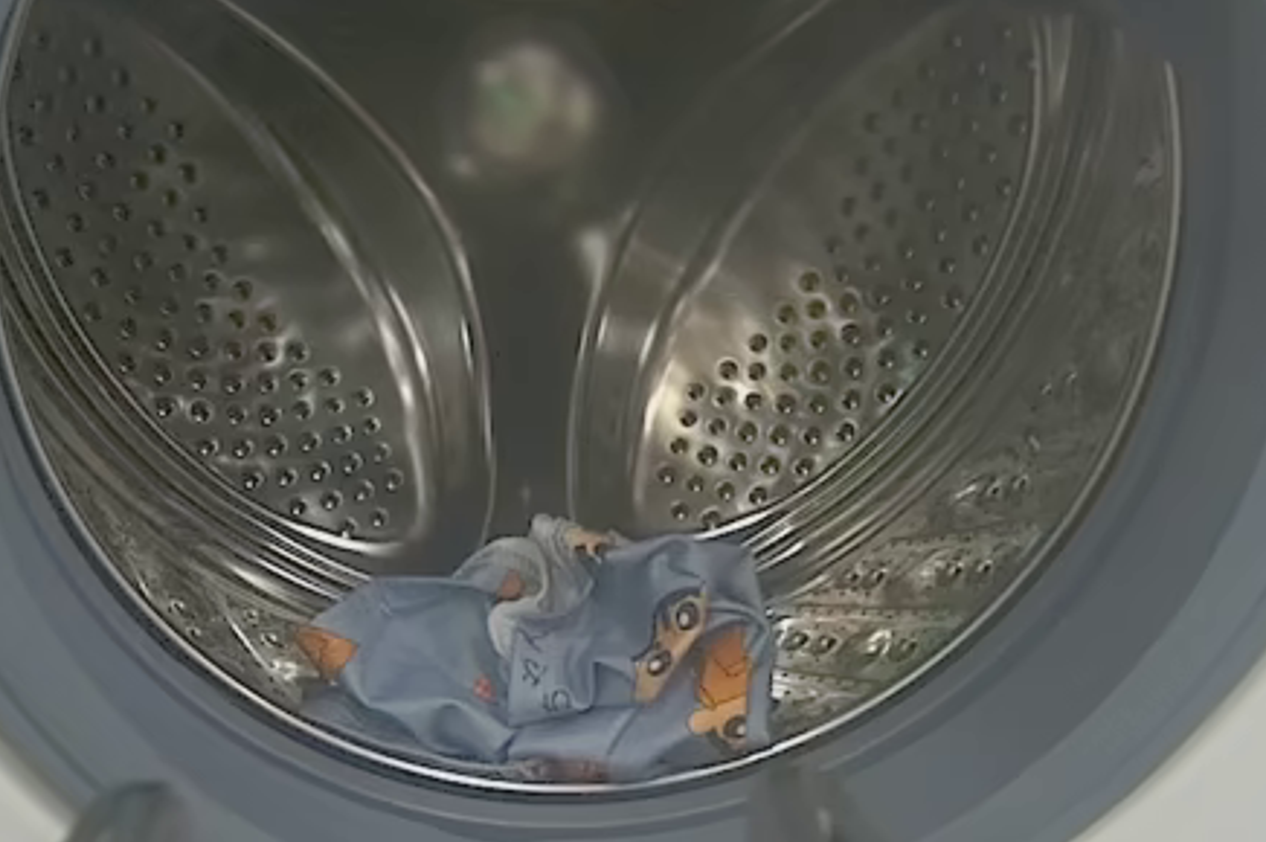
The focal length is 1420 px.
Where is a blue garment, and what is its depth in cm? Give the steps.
Pixel: (567, 669)
Opposite edges: (297, 637), (770, 659)
Size in pixels = √((770 − 297)² + (659 − 637)²) = 474 px
Real size ≈ 13.6 cm
Depth = focal length × real size ÷ size in pixels = 1420 × 13.6 ÷ 474 = 40.7 cm
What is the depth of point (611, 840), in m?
0.375
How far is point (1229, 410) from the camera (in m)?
0.308
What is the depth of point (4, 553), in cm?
29.1
